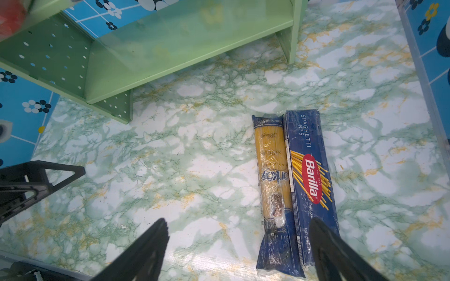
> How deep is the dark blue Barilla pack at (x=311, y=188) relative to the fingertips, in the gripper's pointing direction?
Approximately 0.15 meters.
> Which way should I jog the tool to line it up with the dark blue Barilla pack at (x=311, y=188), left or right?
Right, that's it.
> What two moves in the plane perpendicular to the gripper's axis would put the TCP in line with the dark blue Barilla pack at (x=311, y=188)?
You'd move 0.14 meters right and 0.11 meters down.
